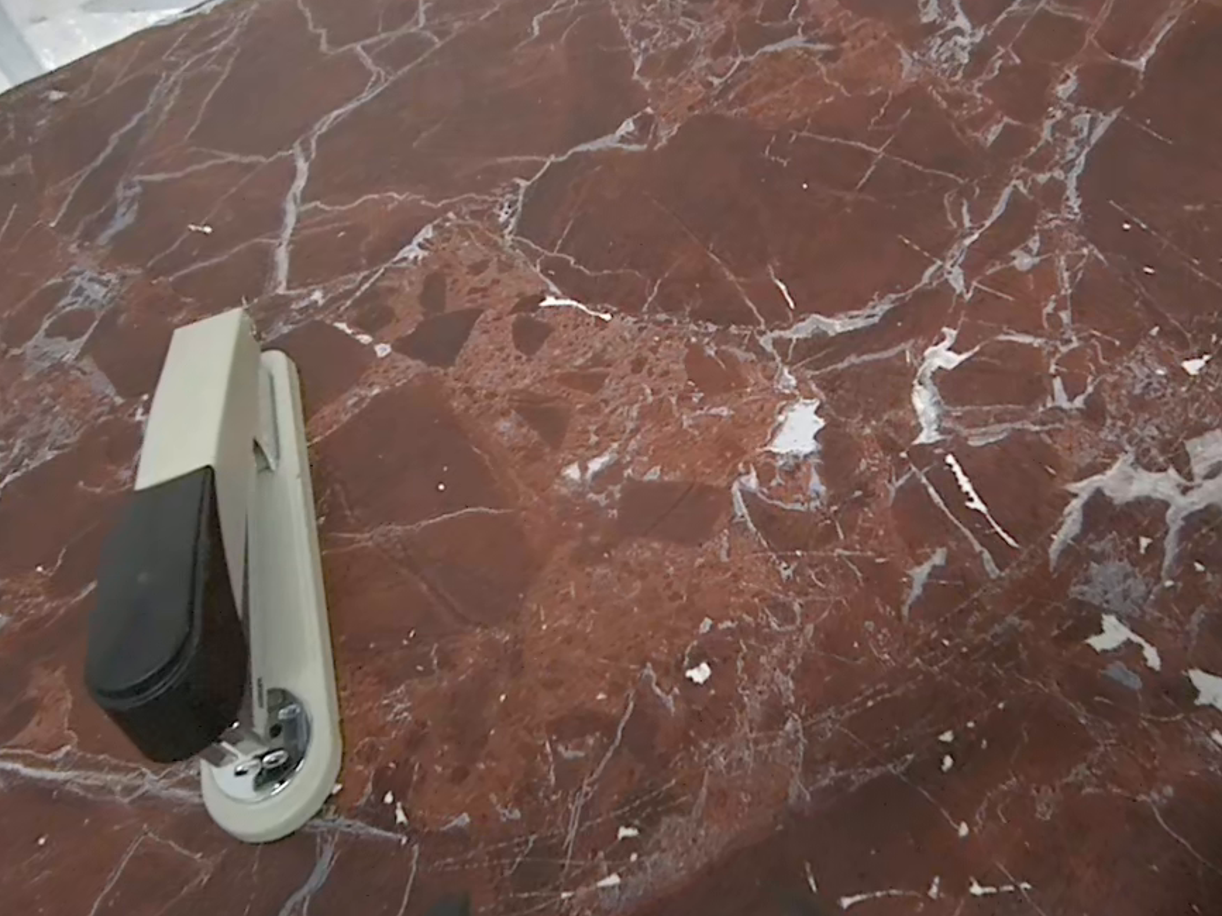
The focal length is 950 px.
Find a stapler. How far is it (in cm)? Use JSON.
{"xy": [207, 674], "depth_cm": 21.3}
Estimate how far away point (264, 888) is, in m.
0.244
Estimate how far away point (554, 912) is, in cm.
23.1
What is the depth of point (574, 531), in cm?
28.7
